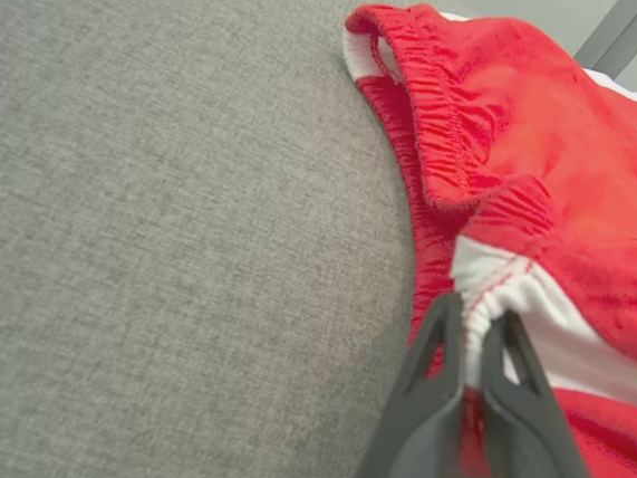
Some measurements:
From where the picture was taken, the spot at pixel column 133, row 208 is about 143 mm away.
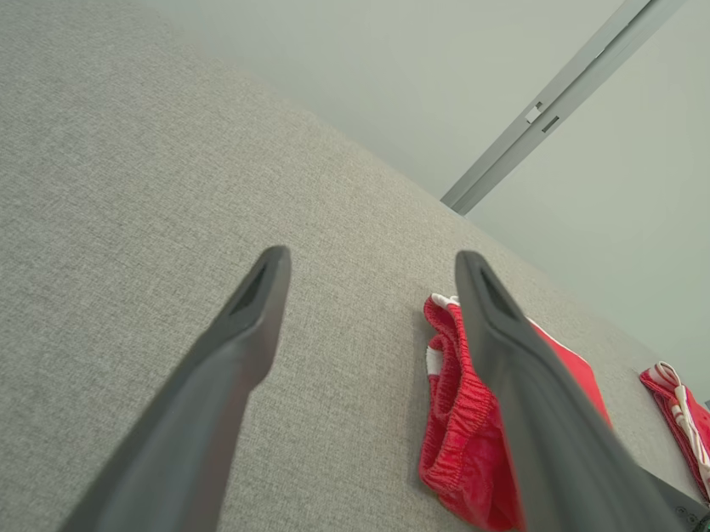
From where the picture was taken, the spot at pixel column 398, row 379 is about 245 mm away.
